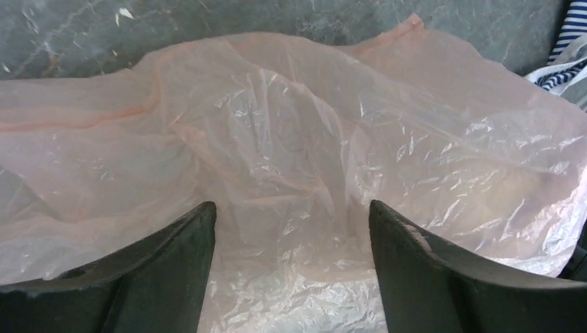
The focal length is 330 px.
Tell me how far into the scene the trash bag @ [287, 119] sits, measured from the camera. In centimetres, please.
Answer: ~18.4 centimetres
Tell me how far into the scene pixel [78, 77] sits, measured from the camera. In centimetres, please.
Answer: ~21.1 centimetres
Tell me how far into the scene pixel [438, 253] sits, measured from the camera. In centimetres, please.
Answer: ~8.6 centimetres
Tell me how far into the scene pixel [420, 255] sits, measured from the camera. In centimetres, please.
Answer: ~8.7 centimetres
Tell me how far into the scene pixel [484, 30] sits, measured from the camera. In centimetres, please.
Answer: ~38.2 centimetres
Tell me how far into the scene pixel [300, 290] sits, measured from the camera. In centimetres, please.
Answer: ~16.1 centimetres
